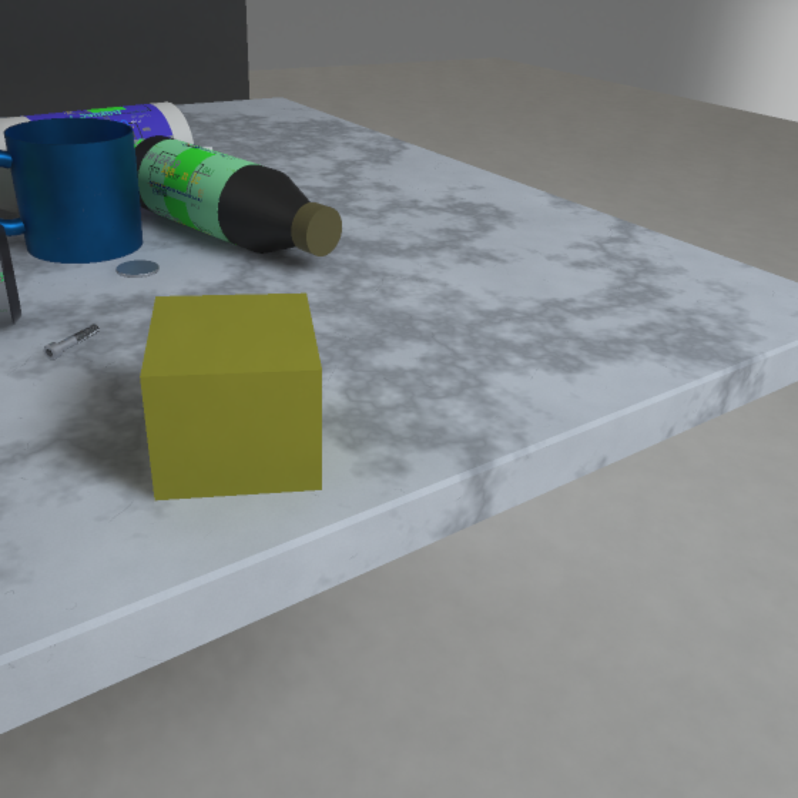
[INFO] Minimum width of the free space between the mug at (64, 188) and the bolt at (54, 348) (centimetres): 10
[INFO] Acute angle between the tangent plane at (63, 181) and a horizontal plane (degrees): 89
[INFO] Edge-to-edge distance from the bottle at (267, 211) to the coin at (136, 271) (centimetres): 4
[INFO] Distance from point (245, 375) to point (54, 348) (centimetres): 15
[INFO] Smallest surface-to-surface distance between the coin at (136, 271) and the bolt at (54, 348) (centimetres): 8
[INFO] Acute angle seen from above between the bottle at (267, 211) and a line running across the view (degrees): 41
